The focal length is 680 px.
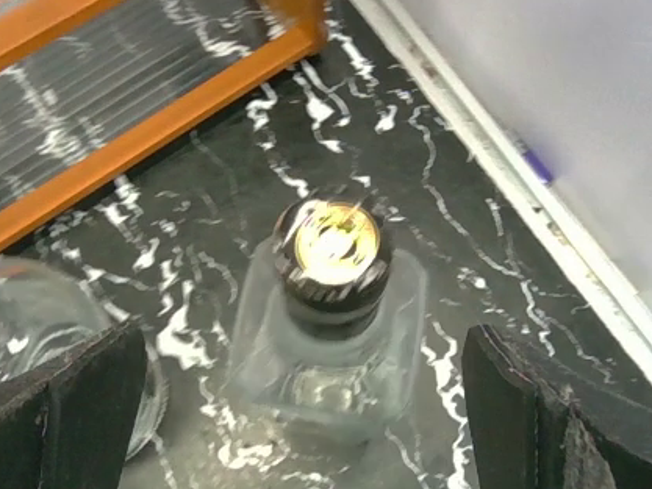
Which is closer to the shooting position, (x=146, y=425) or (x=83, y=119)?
(x=146, y=425)

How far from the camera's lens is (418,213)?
460 mm

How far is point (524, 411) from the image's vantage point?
0.103m

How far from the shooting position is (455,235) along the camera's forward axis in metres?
0.455

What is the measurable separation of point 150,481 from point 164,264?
136mm

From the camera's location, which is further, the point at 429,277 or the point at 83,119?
the point at 83,119

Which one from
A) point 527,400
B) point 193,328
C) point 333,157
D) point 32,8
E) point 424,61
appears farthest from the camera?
point 424,61

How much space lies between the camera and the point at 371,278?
0.156 m

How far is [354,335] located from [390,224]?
0.873 feet

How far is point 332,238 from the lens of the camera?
158mm

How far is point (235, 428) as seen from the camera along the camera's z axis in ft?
1.357

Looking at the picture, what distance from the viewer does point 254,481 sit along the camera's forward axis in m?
0.403

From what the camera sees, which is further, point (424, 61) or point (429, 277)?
point (424, 61)

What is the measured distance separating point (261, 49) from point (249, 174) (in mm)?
90

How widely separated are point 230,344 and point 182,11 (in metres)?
0.254

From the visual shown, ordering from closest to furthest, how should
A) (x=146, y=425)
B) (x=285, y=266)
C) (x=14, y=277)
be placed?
(x=285, y=266) < (x=14, y=277) < (x=146, y=425)

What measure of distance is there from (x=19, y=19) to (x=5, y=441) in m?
0.289

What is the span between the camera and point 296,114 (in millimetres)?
485

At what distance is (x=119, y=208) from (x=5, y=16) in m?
0.162

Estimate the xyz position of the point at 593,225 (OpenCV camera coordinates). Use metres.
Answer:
(0.187, -0.013, 0.469)

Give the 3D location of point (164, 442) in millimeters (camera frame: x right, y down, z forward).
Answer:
(-98, 121, 411)

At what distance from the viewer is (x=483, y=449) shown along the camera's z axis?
0.130 metres

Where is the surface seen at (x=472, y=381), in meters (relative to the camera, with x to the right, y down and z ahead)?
(0.030, 0.028, 0.138)
